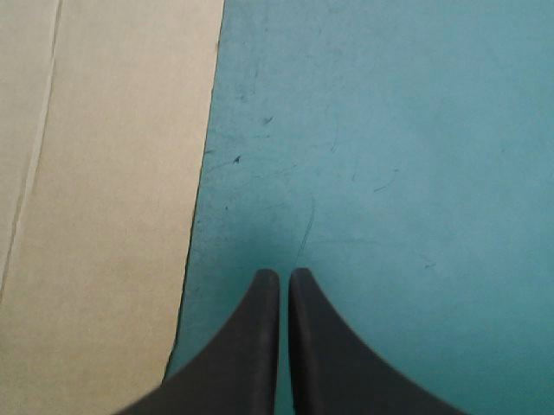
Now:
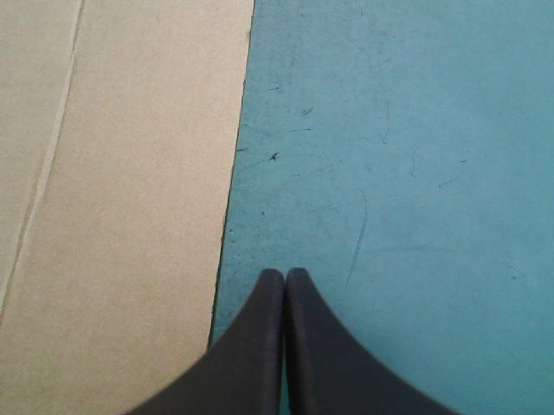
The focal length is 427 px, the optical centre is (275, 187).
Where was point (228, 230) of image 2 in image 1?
[197, 221]
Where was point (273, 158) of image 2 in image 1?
[237, 161]
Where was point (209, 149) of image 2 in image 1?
[181, 150]
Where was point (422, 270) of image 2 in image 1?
[355, 258]
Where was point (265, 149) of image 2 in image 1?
[230, 152]
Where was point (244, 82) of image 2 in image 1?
[212, 90]
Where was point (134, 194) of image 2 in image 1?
[114, 188]
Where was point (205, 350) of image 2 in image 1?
[176, 321]
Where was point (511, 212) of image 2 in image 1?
[429, 213]
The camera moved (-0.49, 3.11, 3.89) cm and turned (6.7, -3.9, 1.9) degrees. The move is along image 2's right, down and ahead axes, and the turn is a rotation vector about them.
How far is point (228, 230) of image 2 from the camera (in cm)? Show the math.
Same point in image 1: (197, 221)
Lens distortion: small
Corrected for the turn = (197, 221) rotated by (-6.7, 3.9, -1.9) degrees = (228, 273)
Disparity in y = 273 − 230 = 43 px
Pixels from centre = 273 − 187 = 86 px
Depth = (focal length × move down − pixels from centre × move ahead) / disparity = (427 × 3.11 − 86 × 3.89) / 43 = (1327.97 − 334.54) / 43 = 993.43 / 43 = 23.1 cm
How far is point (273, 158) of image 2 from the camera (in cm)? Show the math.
Same point in image 1: (237, 161)
Lens distortion: small
Corrected for the turn = (237, 161) rotated by (-6.7, 3.9, -1.9) degrees = (266, 212)
Disparity in y = 212 − 158 = 54 px
Pixels from centre = 212 − 187 = 25 px
Depth = (focal length × move down − pixels from centre × move ahead) / disparity = (427 × 3.11 − 25 × 3.89) / 54 = (1327.97 − 97.25) / 54 = 1230.72 / 54 = 22.8 cm
